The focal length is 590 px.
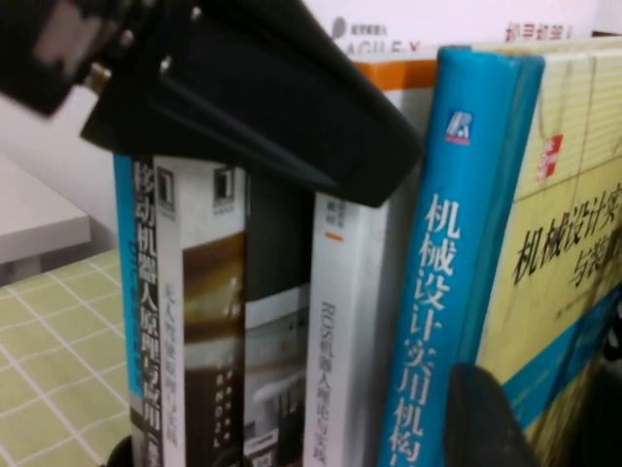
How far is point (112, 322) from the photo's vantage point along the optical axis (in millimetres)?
523

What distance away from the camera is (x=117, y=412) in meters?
0.429

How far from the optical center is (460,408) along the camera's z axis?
0.305 feet

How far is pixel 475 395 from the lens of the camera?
9.6cm

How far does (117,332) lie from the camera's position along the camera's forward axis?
0.512 metres
